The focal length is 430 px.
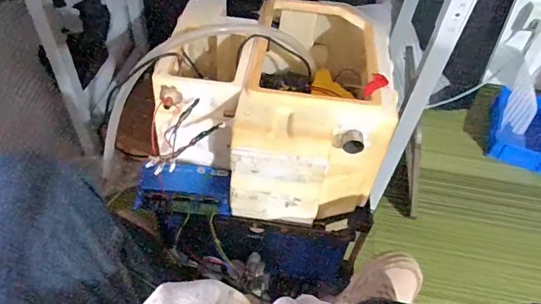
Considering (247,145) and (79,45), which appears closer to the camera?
(247,145)

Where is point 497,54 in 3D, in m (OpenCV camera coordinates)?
(0.757, -0.325, 1.473)

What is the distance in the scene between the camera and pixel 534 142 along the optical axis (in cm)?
140.3

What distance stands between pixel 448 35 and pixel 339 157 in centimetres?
34.4

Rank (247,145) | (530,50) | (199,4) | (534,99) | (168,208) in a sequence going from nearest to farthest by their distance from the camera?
(247,145), (168,208), (199,4), (534,99), (530,50)

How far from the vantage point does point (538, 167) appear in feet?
4.56

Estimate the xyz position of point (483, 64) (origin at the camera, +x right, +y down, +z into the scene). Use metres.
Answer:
(0.713, -0.294, 1.476)

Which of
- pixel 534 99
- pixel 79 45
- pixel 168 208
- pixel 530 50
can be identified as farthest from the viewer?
pixel 530 50

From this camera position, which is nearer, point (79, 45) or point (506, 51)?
point (79, 45)

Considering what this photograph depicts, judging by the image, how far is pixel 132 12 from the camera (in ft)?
4.41

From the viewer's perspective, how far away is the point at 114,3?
1.29m

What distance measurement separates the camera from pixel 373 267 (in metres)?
0.86

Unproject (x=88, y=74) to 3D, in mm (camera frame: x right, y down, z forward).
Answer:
(-567, -240, 1304)

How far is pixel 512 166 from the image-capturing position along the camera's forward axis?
4.695 ft

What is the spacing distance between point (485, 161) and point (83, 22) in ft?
4.42

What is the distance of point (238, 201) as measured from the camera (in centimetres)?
69.9

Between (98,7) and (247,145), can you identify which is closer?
(247,145)

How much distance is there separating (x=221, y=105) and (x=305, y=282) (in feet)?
1.27

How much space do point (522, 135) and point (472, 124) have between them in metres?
0.15

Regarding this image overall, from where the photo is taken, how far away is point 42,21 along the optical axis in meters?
0.95

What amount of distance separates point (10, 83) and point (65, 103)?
0.17m

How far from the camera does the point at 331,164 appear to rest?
2.201 ft

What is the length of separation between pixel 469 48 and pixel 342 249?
0.91 meters
